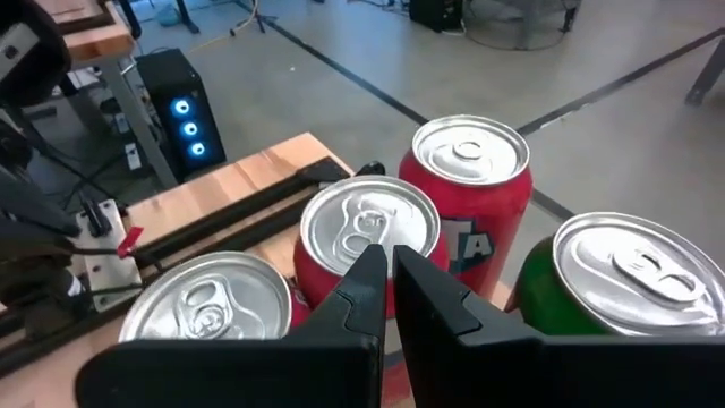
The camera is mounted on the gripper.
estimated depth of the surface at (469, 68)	2.619 metres
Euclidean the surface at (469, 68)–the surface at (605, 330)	2.786 metres
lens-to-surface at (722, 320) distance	0.104 metres
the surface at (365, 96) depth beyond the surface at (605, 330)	2.292 metres
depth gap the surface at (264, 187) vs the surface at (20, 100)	0.380 metres
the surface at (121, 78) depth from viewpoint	1.171 metres
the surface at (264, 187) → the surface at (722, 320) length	0.528 metres
